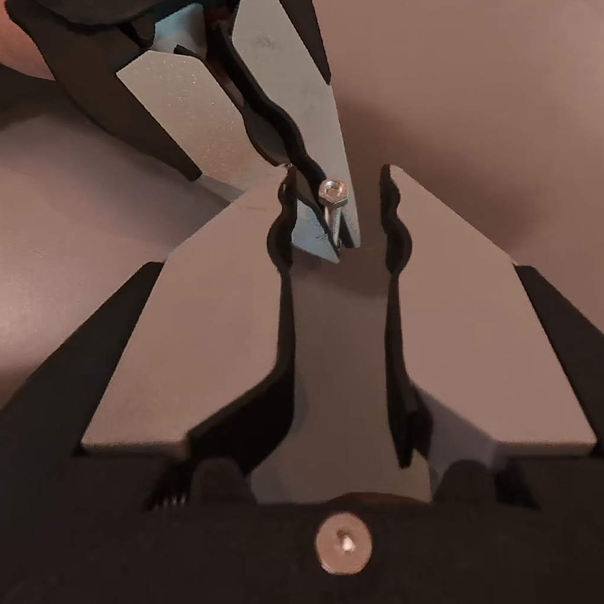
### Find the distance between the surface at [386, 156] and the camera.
240 mm

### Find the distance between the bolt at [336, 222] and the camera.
176 mm

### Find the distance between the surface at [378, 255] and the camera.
226 mm

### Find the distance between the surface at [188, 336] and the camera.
83 mm

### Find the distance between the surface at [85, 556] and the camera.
57 mm

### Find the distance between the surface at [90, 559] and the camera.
56 mm

